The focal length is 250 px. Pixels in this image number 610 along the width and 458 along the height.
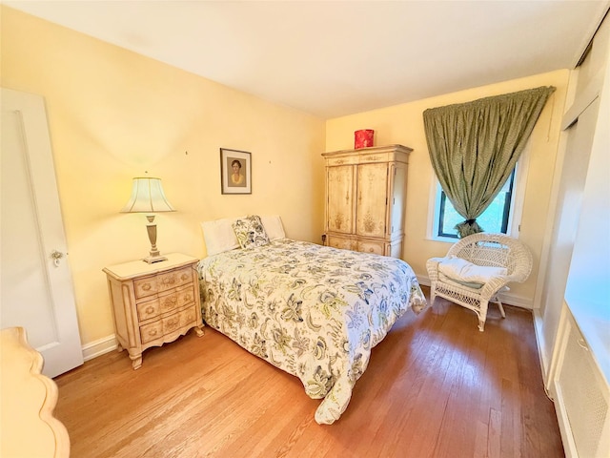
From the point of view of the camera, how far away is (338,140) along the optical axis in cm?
419

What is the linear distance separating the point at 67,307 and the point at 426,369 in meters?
2.78

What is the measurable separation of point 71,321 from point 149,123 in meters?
1.73

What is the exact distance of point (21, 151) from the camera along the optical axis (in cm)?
167

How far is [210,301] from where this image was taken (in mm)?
2439

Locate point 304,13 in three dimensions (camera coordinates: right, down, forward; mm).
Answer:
(-3, -1444, 1699)

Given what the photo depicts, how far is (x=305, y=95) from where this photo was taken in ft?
10.4

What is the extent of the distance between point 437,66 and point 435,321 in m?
2.54

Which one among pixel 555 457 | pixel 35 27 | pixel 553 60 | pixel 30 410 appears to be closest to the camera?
pixel 30 410

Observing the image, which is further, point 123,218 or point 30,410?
point 123,218

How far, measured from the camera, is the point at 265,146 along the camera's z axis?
3336mm

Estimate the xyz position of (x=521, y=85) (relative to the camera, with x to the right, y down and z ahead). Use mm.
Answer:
(2319, -1534, 2705)

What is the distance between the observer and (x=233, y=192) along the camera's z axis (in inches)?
119

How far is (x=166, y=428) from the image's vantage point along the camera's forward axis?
1476 millimetres

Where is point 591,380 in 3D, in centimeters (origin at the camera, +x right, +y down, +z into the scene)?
(129, 68, 114)

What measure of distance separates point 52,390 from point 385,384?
1809 mm

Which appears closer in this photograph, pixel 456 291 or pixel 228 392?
pixel 228 392

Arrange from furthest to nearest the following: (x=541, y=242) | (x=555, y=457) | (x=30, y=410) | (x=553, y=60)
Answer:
(x=541, y=242), (x=553, y=60), (x=555, y=457), (x=30, y=410)

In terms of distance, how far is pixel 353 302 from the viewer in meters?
1.64

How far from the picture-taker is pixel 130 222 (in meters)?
2.24

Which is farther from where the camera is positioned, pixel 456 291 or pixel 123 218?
pixel 456 291

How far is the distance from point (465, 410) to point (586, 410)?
61 cm

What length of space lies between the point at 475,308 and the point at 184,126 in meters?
3.41
